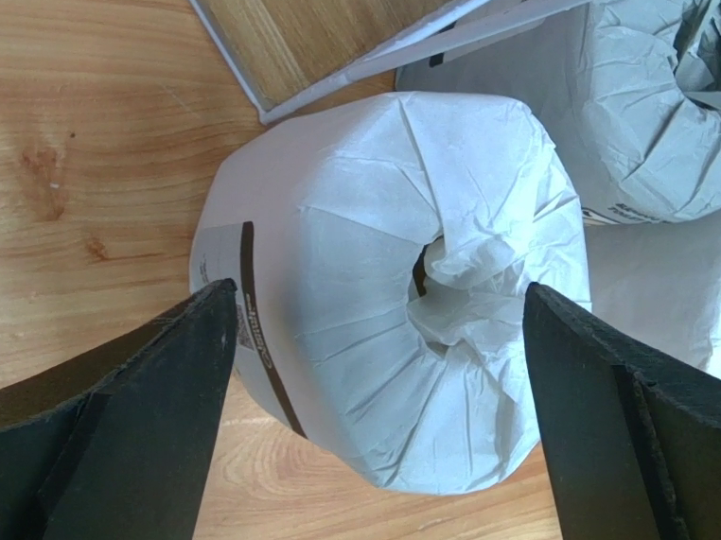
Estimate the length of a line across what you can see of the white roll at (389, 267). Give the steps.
Real span ≈ 9.6 cm
Opposite edges: (389, 95), (389, 487)
Span in pixels = 487 - 95 = 392 px
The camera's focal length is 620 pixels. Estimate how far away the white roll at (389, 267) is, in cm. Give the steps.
Depth = focal length × real span / span in pixels = 620 × 9.6 / 392 = 15.2 cm
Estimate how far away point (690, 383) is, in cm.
8.8
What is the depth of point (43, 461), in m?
0.064
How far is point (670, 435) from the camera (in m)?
0.075
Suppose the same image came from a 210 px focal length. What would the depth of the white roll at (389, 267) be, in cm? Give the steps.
Depth = focal length × real span / span in pixels = 210 × 9.6 / 392 = 5.1 cm
